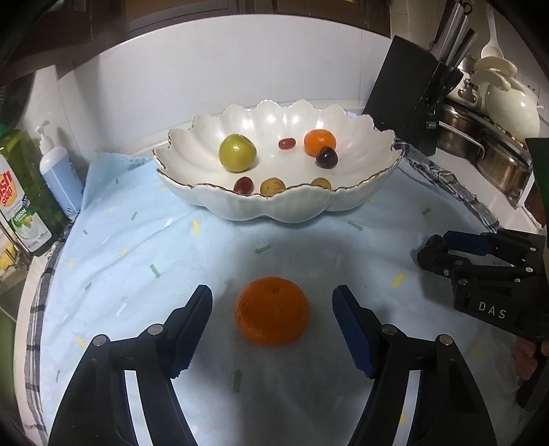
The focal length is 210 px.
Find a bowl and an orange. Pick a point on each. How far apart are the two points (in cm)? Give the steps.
Bowl: pixel (275, 205), depth ≈ 14.3 cm
Orange: pixel (271, 310), depth ≈ 11.2 cm
Difference across the image ≈ 6.2 cm
Depth difference = 14.3 − 11.2 = 3.1 cm
Total distance = √(difference across the image² + depth difference²) = √(6.2² + 3.1²) = 6.9 cm
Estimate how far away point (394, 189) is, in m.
0.23
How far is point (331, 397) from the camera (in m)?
0.10
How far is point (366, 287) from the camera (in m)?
0.15
